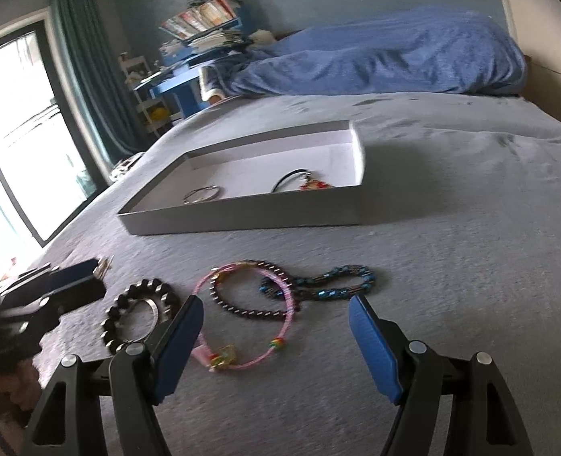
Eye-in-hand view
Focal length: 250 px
The spot at (225, 104) sits 35 inches from the camera.
Looking through the camera, the spot at (451, 297) is about 5 inches away.
From the viewpoint of this photo, the spot at (215, 243) is 9 inches away.
Between the spot at (283, 43) and the spot at (342, 306), the distance is 54 inches.
The estimated distance from the spot at (344, 344) to the spot at (225, 104) is 39 inches.
The segment joining the spot at (215, 243) and the spot at (211, 265) has a length of 1 inch.
Relative to the camera, the spot at (283, 43) sits at a depth of 42 inches.
Looking at the spot at (211, 265) and the spot at (344, 344), the one further back is the spot at (211, 265).
